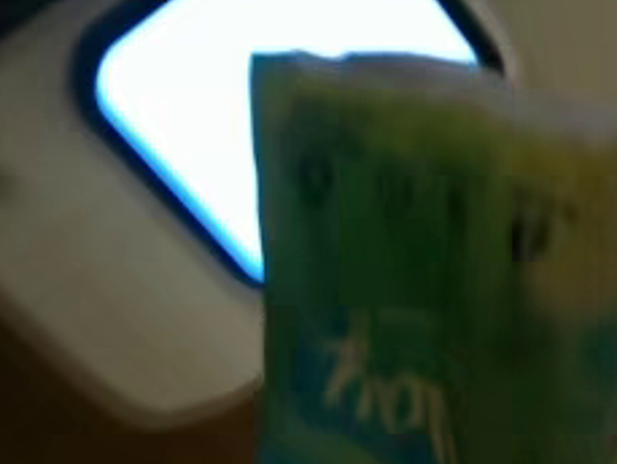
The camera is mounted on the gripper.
depth order the point at (532, 379) vs the point at (152, 271) - farther: the point at (152, 271)
depth order the point at (87, 33) vs the point at (567, 12) - farther: the point at (567, 12)
depth order the point at (211, 273) vs the point at (588, 9) - farther: the point at (588, 9)
measured distance the point at (211, 273) to the point at (87, 33): 5.4 cm
distance camera to the point at (103, 287): 20.7 cm
straight-line distance the point at (567, 12) to the point at (588, 9): 0.7 cm
